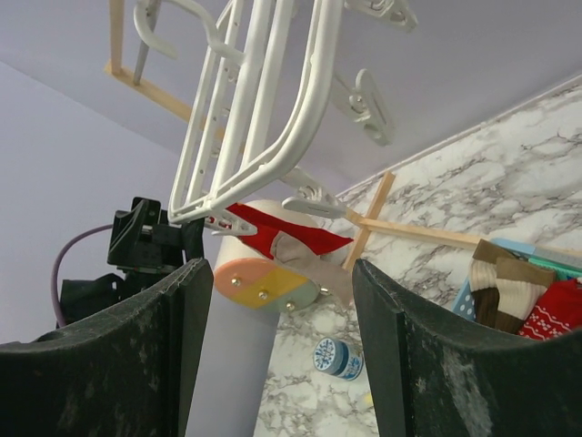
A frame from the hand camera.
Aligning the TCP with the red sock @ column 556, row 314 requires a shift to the right.
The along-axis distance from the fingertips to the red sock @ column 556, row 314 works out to 93 mm.
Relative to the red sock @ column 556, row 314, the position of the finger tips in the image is higher.
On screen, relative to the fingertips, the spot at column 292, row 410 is lower.
